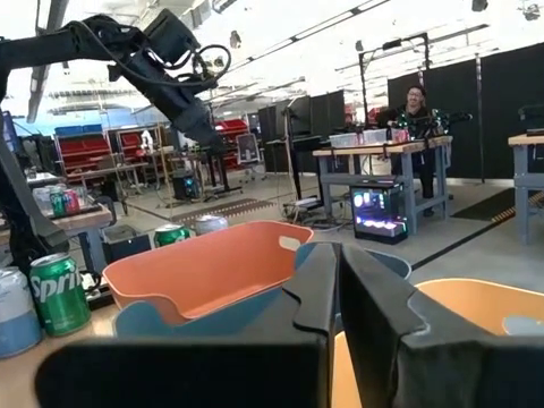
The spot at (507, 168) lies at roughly 4.28 m from the camera.
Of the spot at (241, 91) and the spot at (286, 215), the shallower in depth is the spot at (286, 215).
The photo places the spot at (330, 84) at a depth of 5.67 m.
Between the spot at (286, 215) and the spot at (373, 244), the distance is 1.47 m.
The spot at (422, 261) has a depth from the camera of 2.79 m.
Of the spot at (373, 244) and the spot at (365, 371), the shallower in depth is the spot at (365, 371).
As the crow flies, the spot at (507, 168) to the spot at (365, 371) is 5.09 m.
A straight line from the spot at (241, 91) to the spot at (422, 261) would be 4.04 m long.
